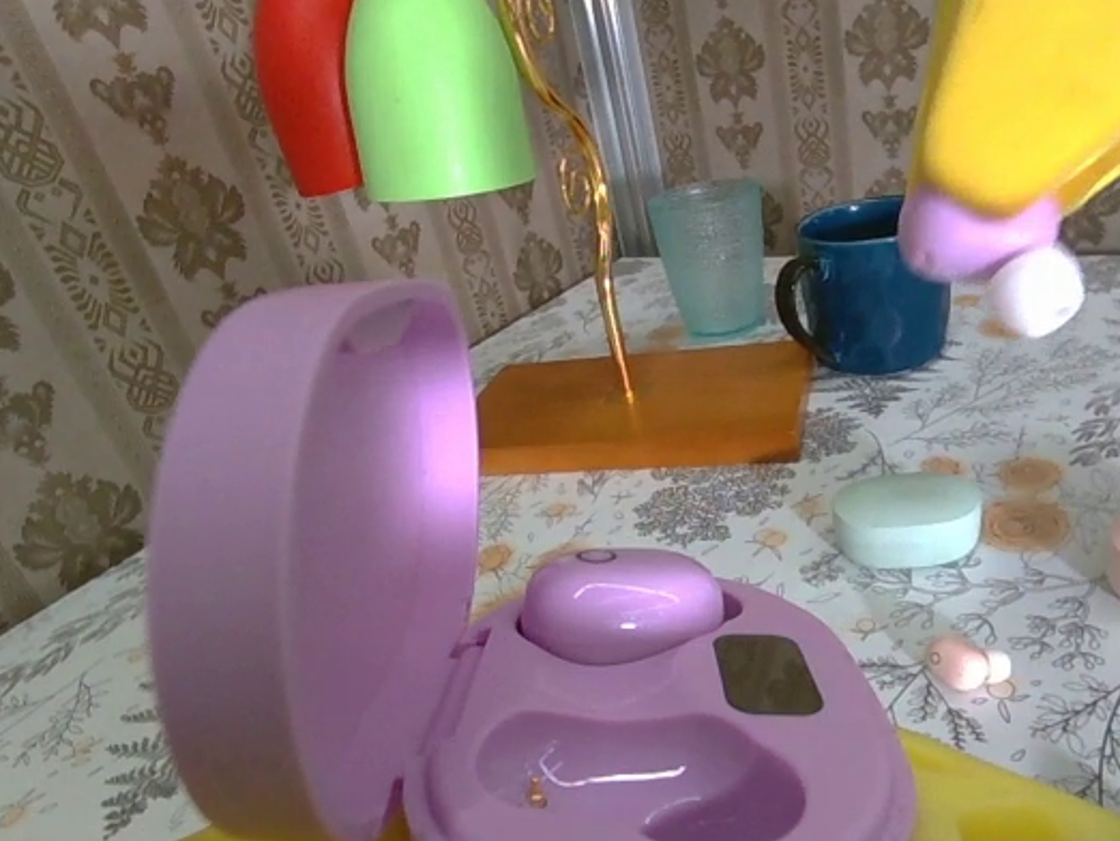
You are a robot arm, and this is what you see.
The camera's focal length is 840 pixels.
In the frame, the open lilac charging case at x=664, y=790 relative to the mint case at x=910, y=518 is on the left.
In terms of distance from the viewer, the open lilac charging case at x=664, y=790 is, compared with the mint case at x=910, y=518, closer.
